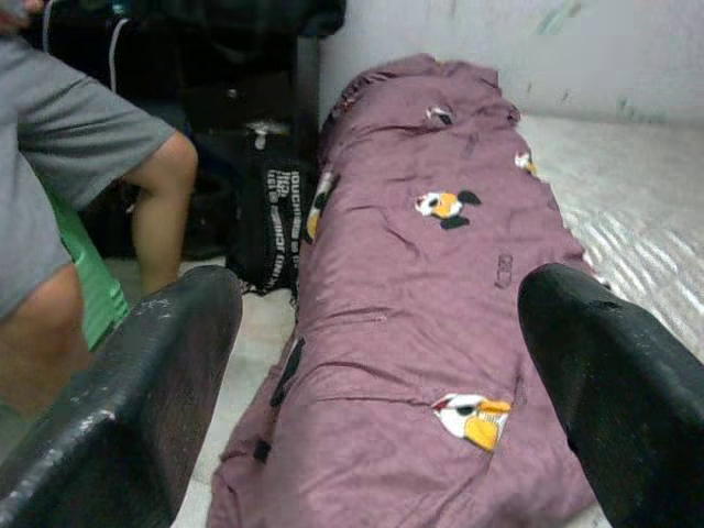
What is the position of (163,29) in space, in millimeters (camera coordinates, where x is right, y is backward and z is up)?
(-429, -1002, 534)

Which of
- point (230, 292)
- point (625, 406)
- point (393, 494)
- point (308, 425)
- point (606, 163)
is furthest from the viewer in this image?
point (606, 163)

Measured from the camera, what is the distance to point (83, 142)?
788 millimetres

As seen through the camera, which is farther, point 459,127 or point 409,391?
point 459,127

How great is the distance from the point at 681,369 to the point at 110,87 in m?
1.20

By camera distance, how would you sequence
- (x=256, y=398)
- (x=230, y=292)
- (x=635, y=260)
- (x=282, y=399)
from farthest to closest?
(x=256, y=398) > (x=635, y=260) > (x=282, y=399) > (x=230, y=292)

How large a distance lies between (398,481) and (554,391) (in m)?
0.36

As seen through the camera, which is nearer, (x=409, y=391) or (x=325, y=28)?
(x=409, y=391)

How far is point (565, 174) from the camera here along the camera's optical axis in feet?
3.47

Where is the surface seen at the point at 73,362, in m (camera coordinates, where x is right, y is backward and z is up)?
(-0.434, -0.690, -0.150)

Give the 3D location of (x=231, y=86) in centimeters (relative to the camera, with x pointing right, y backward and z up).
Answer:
(-29.1, -106.2, 42.7)

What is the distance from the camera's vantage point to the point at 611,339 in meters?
0.07

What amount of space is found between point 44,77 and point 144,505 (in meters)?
0.93

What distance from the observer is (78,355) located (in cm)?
69.9

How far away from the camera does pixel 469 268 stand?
2.296 ft

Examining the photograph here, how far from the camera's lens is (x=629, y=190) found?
3.316ft

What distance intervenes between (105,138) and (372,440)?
2.351 ft

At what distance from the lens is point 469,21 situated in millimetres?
1294

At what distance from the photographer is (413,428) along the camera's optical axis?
1.512 ft

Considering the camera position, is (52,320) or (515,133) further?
(515,133)

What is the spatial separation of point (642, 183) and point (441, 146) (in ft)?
1.59

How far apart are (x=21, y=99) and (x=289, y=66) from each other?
537 millimetres

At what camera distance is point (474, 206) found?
86.0 cm
